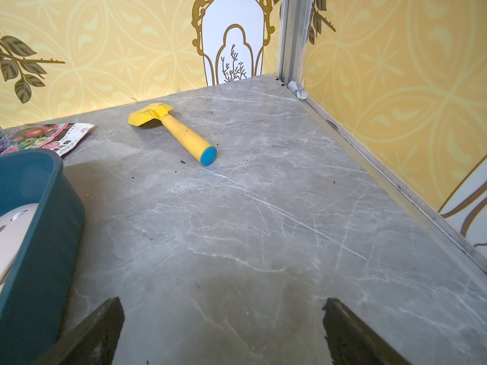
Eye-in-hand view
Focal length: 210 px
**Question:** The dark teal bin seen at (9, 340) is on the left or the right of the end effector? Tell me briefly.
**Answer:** The dark teal bin seen at (9, 340) is positioned to the gripper's left.

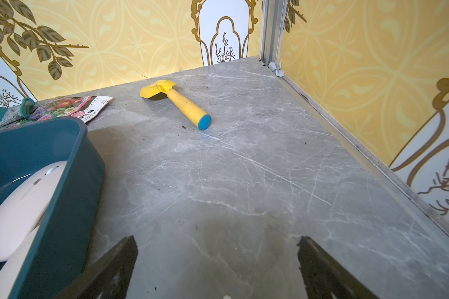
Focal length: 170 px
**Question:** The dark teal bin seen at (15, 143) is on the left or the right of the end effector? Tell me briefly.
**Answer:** The dark teal bin seen at (15, 143) is positioned to the gripper's left.

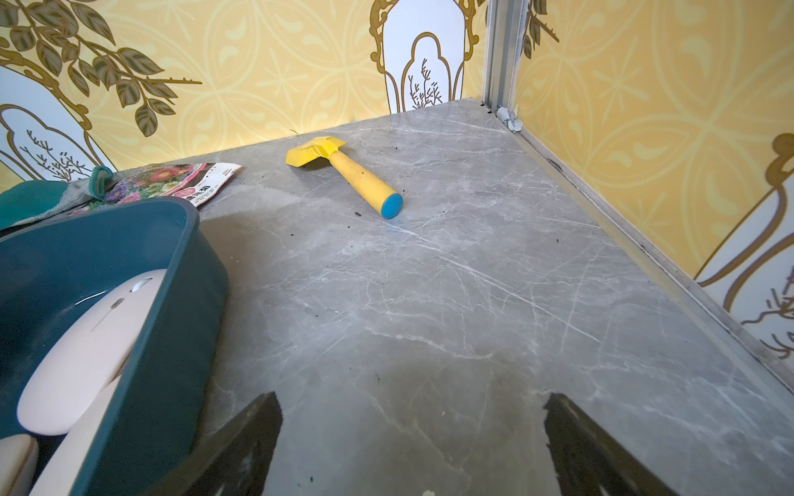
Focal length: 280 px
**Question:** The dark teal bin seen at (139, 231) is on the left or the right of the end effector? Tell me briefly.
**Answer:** The dark teal bin seen at (139, 231) is positioned to the gripper's left.

